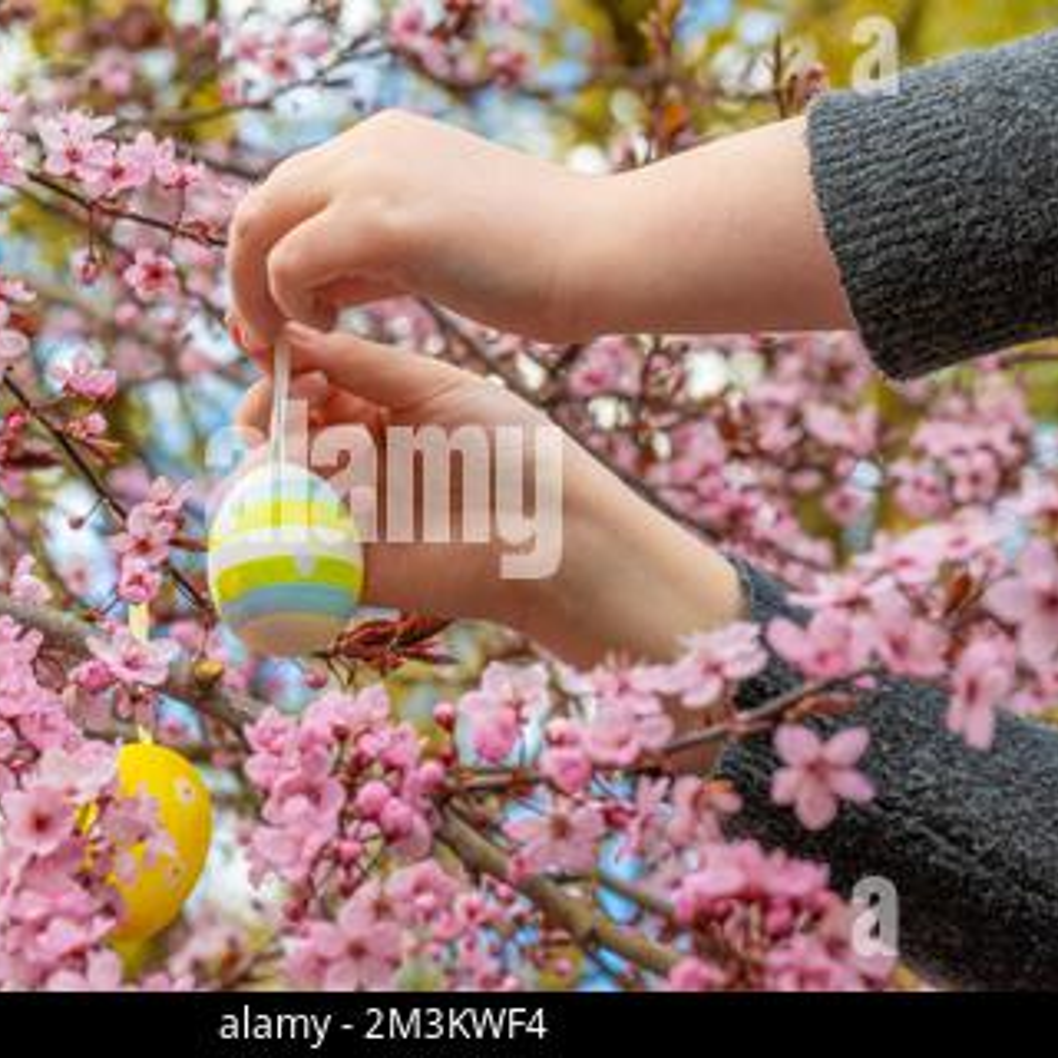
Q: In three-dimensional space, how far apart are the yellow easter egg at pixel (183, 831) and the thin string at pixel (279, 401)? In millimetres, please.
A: 138
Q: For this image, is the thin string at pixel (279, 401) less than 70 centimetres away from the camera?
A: no
